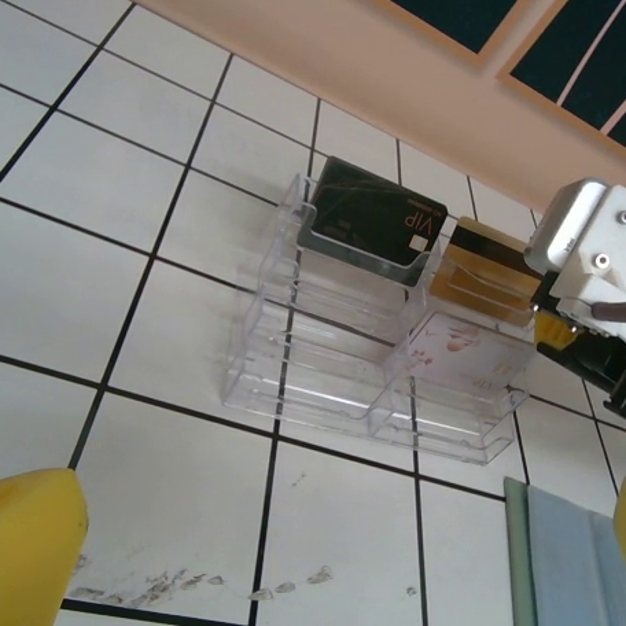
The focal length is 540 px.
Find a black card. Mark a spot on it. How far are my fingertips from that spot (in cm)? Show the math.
Where the fingertips would meet: at (351, 497), depth: about 9.4 cm
Black card: at (367, 217), depth: about 31.6 cm
Ahead = object depth - fingertip depth = 31.6 - 9.4 = 22.2 cm
Right of the fingertips: about 1.2 cm
Down from the fingertips: about -8.2 cm
Total distance = sqrt(ahead^2 + right^2 + down^2) = sqrt(22.2^2 + 1.2^2 + (-8.2)^2) = 23.7 cm
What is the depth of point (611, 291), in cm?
20.5
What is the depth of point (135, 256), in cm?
34.3
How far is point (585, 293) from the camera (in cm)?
20.3
